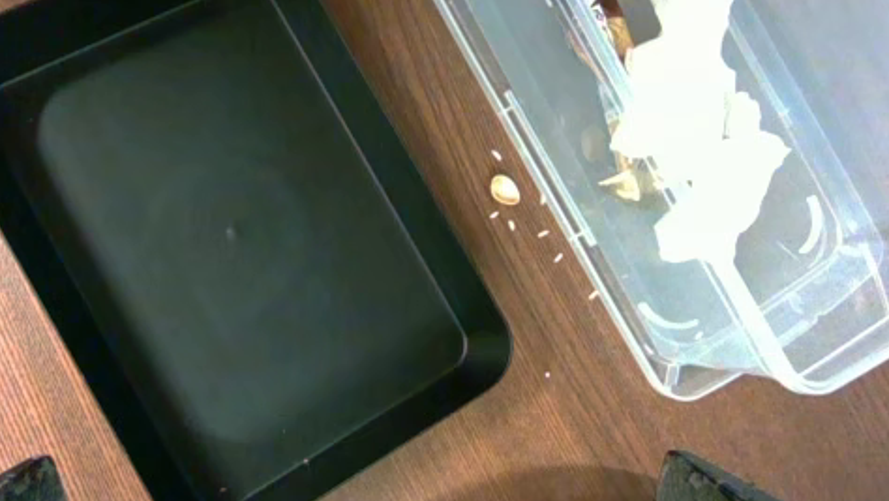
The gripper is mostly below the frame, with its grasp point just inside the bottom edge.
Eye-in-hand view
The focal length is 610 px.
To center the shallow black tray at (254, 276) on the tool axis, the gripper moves 2.4 inches to the left and 3.0 inches down.
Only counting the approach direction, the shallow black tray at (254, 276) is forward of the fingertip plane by 8.8 inches.
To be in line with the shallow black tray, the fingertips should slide 2.4 inches to the left.
